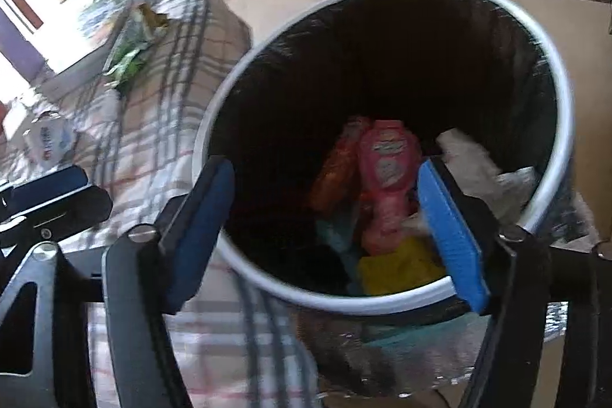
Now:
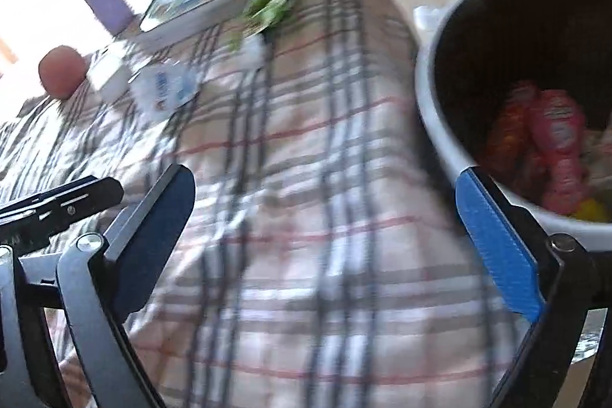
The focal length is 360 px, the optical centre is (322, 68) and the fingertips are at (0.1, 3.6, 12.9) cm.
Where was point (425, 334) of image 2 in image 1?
[200, 355]
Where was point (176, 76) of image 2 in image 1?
[56, 129]
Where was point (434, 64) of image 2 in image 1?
[221, 114]
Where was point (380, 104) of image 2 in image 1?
[183, 156]
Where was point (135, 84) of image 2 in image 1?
[27, 137]
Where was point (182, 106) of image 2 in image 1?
[65, 154]
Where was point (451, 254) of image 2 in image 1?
[222, 292]
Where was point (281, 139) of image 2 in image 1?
[123, 185]
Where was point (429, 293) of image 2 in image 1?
[202, 323]
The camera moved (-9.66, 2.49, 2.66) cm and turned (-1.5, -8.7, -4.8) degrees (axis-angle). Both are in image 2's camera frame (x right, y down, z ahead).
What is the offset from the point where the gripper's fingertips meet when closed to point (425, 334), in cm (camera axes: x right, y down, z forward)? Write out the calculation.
Same point in image 1: (200, 355)
Lens distortion: too large to triangulate
Estimated depth ≈ 11.7 cm
Right of the camera ≈ 4.4 cm
Down from the camera ≈ 11.3 cm
From the fingertips = (right, down, depth) - fingertips = (4.4, 11.3, 11.7) - (0.1, 3.6, 12.9) = (4.3, 7.7, -1.2) cm
Between the fingers? no
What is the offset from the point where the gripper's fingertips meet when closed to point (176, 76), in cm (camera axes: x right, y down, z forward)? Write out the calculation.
Same point in image 1: (56, 129)
Lens distortion: too large to triangulate
Estimated depth ≈ 29.3 cm
Right of the camera ≈ -12.6 cm
Down from the camera ≈ 0.7 cm
From the fingertips = (right, down, depth) - fingertips = (-12.6, 0.7, 29.3) - (0.1, 3.6, 12.9) = (-12.7, -2.9, 16.4) cm
Between the fingers? no
